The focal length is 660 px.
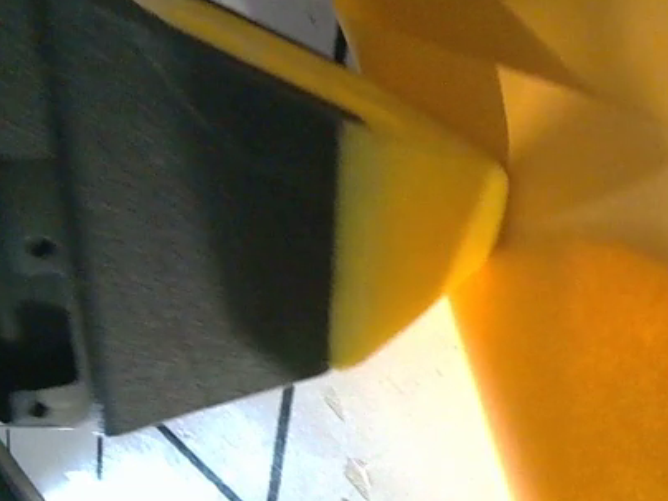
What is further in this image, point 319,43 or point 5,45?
point 319,43

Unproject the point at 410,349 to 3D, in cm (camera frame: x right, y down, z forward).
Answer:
(1.5, 2.0, 12.9)

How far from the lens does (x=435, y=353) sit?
0.124 meters

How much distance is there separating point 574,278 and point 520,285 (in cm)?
1.0

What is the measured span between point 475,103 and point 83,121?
0.063 metres

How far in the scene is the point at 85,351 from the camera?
8.9cm

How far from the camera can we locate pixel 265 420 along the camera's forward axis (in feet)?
0.555

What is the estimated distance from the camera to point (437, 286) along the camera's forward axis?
0.099 metres

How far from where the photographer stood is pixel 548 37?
3.97 inches

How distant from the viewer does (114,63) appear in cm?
7.3

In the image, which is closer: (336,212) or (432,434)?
(336,212)

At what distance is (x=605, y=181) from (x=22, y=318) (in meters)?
0.085

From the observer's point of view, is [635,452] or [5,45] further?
[635,452]

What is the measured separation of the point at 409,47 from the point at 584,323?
58mm

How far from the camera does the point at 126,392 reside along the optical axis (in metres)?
0.091

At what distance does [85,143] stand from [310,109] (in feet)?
0.083

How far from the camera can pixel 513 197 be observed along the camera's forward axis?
10.8 cm

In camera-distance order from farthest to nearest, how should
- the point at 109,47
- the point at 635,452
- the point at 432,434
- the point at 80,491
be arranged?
the point at 80,491 → the point at 432,434 → the point at 635,452 → the point at 109,47

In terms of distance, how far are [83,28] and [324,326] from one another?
4.4cm

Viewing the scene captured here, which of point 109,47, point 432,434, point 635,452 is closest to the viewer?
point 109,47

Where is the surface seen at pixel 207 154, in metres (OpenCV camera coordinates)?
(-0.014, -0.011, 0.078)

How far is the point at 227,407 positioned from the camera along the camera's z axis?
7.17 inches

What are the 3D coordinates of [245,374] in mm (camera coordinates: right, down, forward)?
(-12, 17, 90)
